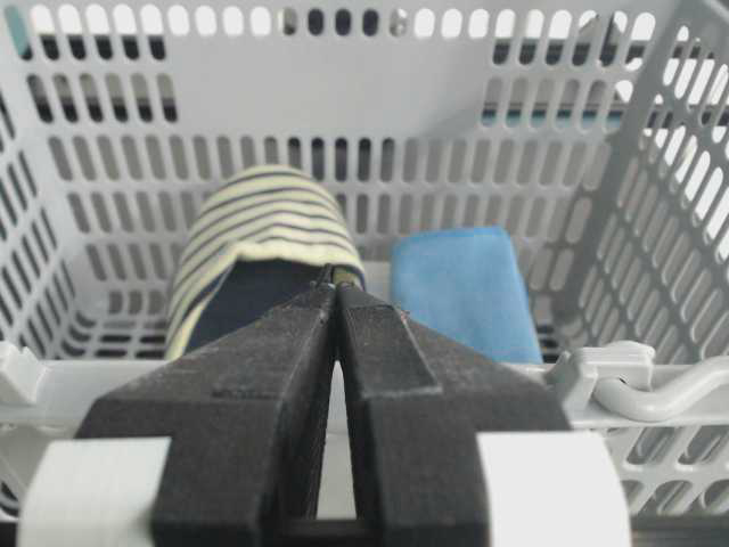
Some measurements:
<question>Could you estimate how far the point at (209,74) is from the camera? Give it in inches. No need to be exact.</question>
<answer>It's 16 inches away.</answer>
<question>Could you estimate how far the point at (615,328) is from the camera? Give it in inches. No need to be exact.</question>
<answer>It's 18 inches away.</answer>
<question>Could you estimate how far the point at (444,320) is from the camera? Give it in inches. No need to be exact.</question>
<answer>It's 16 inches away.</answer>
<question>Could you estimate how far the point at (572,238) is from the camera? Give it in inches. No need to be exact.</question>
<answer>It's 21 inches away.</answer>
